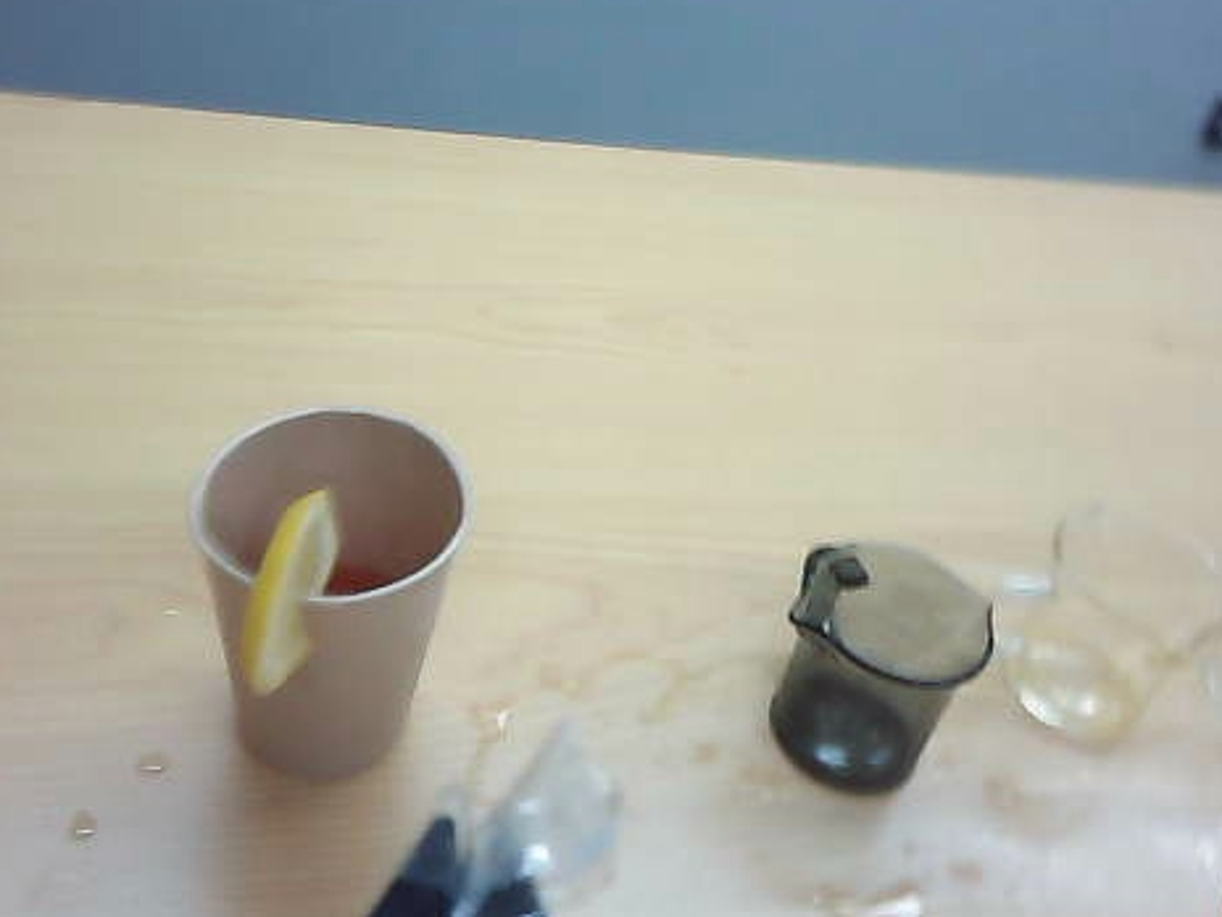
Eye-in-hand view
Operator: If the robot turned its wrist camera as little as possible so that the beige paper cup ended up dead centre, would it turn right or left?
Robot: left
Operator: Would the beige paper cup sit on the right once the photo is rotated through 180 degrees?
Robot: yes
